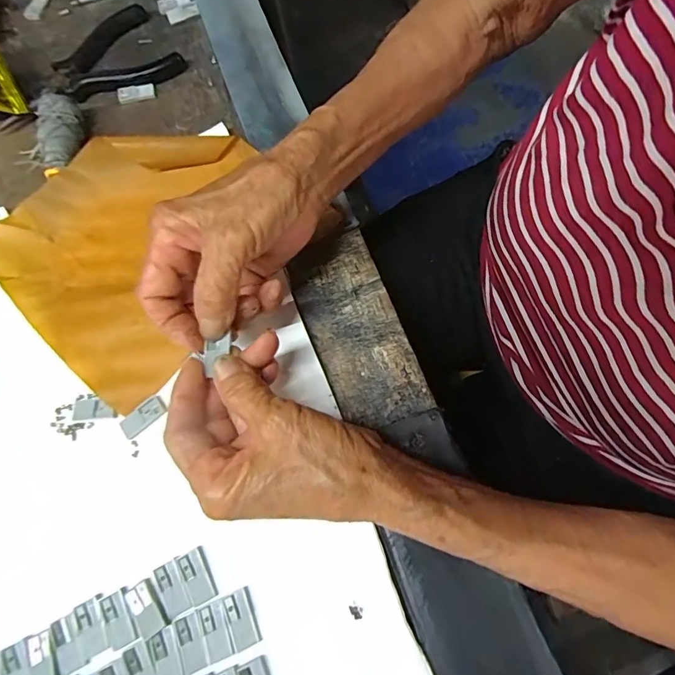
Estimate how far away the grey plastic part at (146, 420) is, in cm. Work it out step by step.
Edge pixels: (123, 433), (164, 401)
Physical size ≈ 3.2 cm
Size in the image = sqrt((164 - 123)^2 + (433 - 401)^2) = 52 px
Focal length ≈ 450 px
Distance from the camera = focal length * physical size / size in the image = 450 * 3.2 / 52 = 27.7 cm
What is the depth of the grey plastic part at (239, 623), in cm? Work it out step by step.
Edge pixels: (234, 592), (249, 647)
Physical size ≈ 3.1 cm
Size in the image = sqrt((249 - 234)^2 + (647 - 592)^2) = 57 px
Distance from the camera = focal length * physical size / size in the image = 450 * 3.1 / 57 = 24.5 cm
